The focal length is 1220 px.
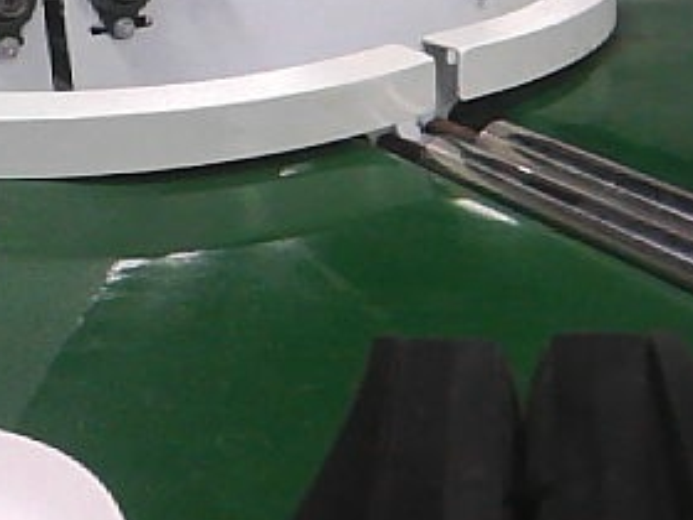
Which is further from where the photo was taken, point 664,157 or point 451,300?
point 664,157

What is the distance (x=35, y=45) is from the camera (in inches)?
43.58

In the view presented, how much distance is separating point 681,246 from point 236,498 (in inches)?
9.78

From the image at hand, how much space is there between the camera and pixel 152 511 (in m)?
0.41

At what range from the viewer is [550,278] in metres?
0.53

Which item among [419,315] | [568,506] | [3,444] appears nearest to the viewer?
[568,506]

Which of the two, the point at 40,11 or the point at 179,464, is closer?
the point at 179,464

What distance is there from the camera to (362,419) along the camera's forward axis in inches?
4.07

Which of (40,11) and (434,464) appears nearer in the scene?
(434,464)

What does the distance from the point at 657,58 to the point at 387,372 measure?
2.432ft

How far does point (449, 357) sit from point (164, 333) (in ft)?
1.33

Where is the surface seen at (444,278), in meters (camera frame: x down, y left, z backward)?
(0.008, -0.042, -0.537)

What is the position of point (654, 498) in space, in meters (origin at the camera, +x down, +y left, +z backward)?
(0.018, -0.023, -0.092)

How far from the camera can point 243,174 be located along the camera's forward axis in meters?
0.65

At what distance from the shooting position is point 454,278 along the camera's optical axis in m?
0.54

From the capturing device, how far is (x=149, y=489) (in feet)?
1.38

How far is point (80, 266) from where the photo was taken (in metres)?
0.56

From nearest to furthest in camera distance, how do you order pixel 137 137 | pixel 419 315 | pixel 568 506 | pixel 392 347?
1. pixel 568 506
2. pixel 392 347
3. pixel 419 315
4. pixel 137 137

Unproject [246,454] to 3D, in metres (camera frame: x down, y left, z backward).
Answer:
(0.064, 0.032, -0.433)

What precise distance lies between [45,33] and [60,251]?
58.5 cm

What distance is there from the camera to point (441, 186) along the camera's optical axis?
2.055 feet

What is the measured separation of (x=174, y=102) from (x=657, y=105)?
287 mm

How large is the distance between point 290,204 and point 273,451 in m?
0.20
